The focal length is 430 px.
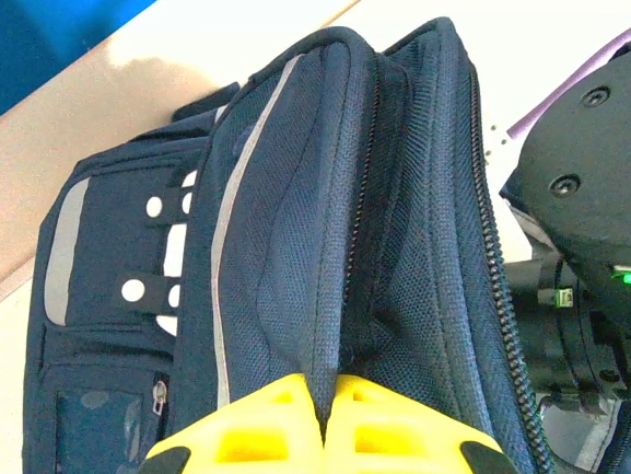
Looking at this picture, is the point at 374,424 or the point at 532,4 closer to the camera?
the point at 374,424

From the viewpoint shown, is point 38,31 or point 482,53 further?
point 482,53

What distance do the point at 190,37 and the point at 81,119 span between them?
0.455 feet

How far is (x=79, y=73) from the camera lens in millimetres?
399

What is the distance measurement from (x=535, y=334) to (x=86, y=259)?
293 mm

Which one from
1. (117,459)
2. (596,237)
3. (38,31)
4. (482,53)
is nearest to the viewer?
(596,237)

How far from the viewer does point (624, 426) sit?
0.918 feet

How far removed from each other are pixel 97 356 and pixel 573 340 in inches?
11.28

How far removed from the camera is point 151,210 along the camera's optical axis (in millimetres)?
307

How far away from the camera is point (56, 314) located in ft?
1.012

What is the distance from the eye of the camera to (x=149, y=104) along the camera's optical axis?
1.533ft

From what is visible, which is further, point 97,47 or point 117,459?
point 97,47

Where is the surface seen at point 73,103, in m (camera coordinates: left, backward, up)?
(0.234, -0.414, 0.129)

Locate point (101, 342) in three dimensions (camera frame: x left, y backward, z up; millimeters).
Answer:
(149, -298, -73)

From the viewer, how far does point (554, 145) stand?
11.1 cm

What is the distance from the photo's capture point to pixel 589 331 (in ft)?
0.482

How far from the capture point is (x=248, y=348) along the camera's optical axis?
0.388 ft

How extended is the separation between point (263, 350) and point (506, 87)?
42.0 cm

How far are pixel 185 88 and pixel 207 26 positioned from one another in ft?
0.231

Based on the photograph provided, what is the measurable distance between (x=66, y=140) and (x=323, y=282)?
1.470ft

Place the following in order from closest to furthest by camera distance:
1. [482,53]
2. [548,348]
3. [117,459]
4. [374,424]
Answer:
[374,424] → [548,348] → [117,459] → [482,53]

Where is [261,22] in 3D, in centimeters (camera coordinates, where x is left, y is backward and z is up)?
(6.0, -48.3, 24.1)

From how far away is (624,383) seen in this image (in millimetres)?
146
